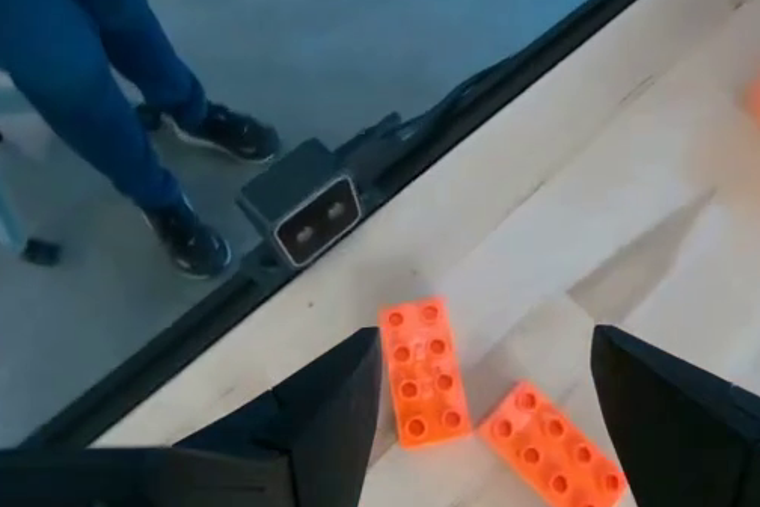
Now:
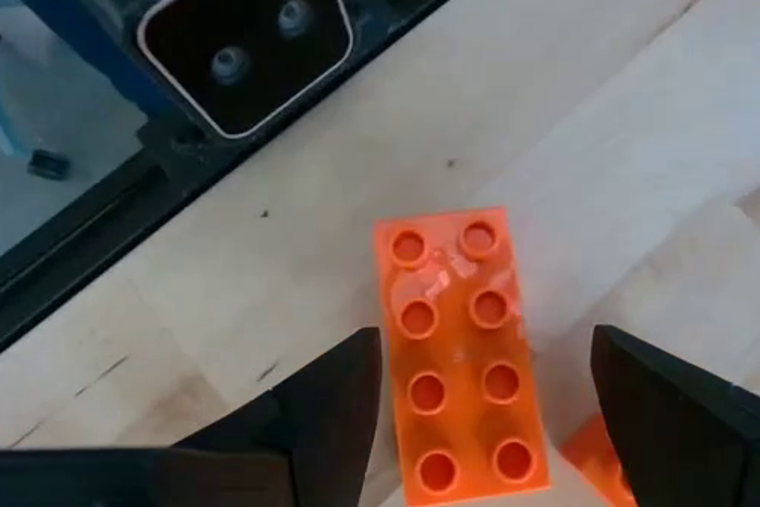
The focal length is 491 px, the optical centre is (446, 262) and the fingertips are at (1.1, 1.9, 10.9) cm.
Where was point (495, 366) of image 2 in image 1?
[441, 375]
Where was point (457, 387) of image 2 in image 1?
[423, 386]
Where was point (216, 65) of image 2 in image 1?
[299, 234]
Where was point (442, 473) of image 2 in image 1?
[418, 428]
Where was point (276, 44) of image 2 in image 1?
[326, 222]
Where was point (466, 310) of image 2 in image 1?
[426, 350]
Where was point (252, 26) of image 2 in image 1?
[317, 217]
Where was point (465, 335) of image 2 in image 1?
[425, 362]
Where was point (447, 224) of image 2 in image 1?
[413, 307]
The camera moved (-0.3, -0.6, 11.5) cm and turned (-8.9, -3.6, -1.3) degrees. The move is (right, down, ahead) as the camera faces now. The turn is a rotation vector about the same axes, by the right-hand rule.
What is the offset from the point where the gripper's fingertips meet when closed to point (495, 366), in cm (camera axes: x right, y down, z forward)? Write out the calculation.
In image 1: (441, 375)
Lens distortion: small
Corrected for the turn = (441, 375) rotated by (8.9, 3.6, 1.3) degrees = (470, 297)
Disparity in y = 297 - 366 = -69 px
Pixels from centre = 297 - 262 = 35 px
Depth = (focal length * move down - pixels from centre * move ahead) / disparity = (491 * (-0.6) - 35 * 11.5) / (-69) = (-294.6 - 402.5) / (-69) = -697.1 / (-69) = 10.1 cm
Right of the camera = (x - centre x) * depth / focal length = (495 - 446) * 10.1 / 491 = 1.0 cm
Down from the camera = (y - centre y) * depth / focal length = (366 - 262) * 10.1 / 491 = 2.1 cm
From the fingertips = (right, down, depth) - fingertips = (1.0, 2.1, 10.1) - (1.1, 1.9, 10.9) = (-0.1, 0.2, -0.8) cm
Would the fingertips close on that exact spot? yes
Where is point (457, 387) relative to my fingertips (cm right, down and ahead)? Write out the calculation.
In image 1: (423, 386)
Lens distortion: small
Corrected for the turn = (423, 386) rotated by (8.9, 3.6, 1.3) degrees = (452, 307)
Disparity in y = 307 - 387 = -80 px
Pixels from centre = 307 - 262 = 45 px
Depth = (focal length * move down - pixels from centre * move ahead) / disparity = (491 * (-0.6) - 45 * 11.5) / (-80) = (-294.6 - 517.5) / (-80) = -812.1 / (-80) = 10.2 cm
Right of the camera = (x - centre x) * depth / focal length = (457 - 446) * 10.2 / 491 = 0.2 cm
Down from the camera = (y - centre y) * depth / focal length = (387 - 262) * 10.2 / 491 = 2.6 cm
From the fingertips = (right, down, depth) - fingertips = (0.2, 2.6, 10.2) - (1.1, 1.9, 10.9) = (-0.9, 0.7, -0.7) cm
Would the fingertips close on that exact spot? yes
